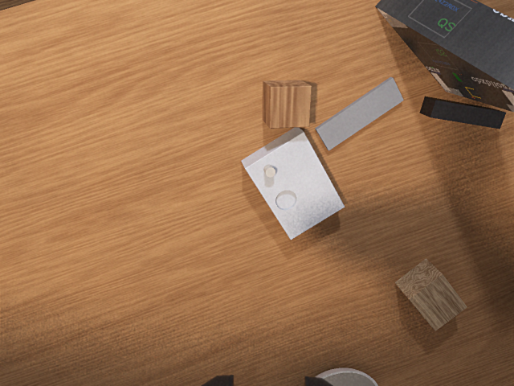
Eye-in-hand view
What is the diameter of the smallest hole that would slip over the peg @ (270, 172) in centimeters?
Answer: About 0.9 cm
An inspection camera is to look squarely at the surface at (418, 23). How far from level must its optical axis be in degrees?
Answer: About 34°
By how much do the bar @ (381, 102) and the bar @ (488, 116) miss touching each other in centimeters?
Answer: About 2.4 cm
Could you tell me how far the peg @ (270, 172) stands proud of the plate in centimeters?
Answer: About 0.9 cm
